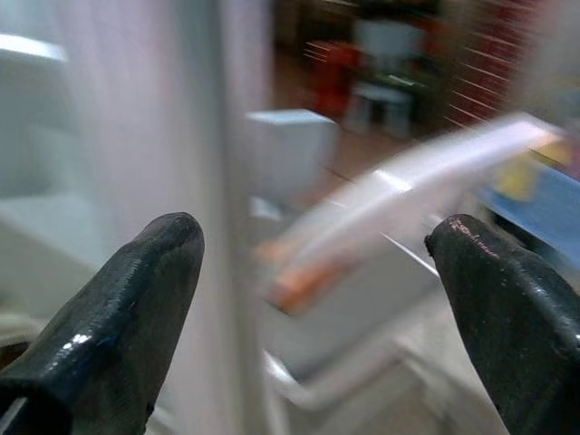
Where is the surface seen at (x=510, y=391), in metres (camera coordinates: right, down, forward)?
(0.042, 0.034, 0.070)

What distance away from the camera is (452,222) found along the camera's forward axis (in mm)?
96

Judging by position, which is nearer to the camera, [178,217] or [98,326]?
[98,326]

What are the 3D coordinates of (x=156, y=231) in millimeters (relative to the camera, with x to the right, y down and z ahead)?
(-30, 4, 84)

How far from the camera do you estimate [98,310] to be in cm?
6.0

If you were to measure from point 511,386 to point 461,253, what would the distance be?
2.9 centimetres

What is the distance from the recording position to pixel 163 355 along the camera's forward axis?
7.7 centimetres

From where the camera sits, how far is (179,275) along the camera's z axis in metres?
0.084

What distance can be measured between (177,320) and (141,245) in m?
0.021

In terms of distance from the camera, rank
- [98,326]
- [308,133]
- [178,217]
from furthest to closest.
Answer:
[308,133]
[178,217]
[98,326]

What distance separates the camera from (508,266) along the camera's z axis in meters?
0.072

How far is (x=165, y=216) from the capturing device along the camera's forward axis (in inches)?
3.70

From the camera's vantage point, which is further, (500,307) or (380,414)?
(380,414)

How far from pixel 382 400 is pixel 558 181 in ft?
2.473

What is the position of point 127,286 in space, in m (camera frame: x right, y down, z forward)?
(-0.029, 0.013, 0.065)

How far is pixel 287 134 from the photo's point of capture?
0.809 meters

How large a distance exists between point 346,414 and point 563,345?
90.6cm

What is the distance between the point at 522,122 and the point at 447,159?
4.48 inches

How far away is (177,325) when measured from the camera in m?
0.086

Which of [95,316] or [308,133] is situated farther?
[308,133]

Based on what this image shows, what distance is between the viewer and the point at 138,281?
0.067 metres

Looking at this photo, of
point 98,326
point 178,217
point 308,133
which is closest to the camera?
point 98,326
